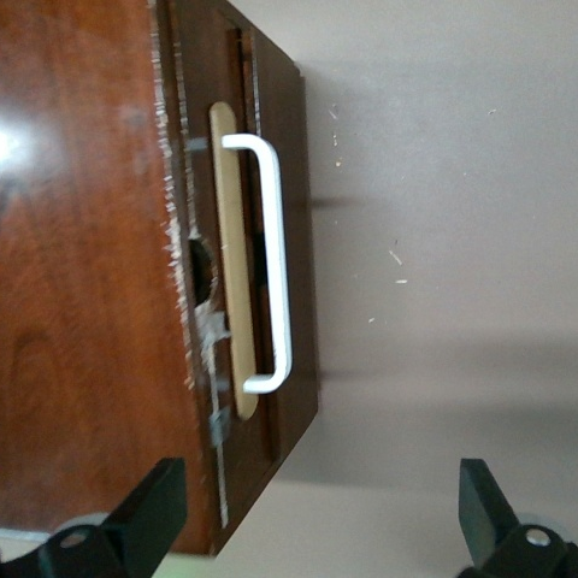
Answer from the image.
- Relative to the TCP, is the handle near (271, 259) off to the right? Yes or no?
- No.
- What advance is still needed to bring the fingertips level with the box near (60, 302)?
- 11.0 centimeters.
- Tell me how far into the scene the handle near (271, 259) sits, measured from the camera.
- 29.3 centimeters.
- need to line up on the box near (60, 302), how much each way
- Left 16.1 centimeters, up 4.8 centimeters.
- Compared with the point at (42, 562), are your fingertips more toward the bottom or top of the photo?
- Top.
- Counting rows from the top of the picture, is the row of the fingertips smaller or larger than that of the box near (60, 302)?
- Larger.
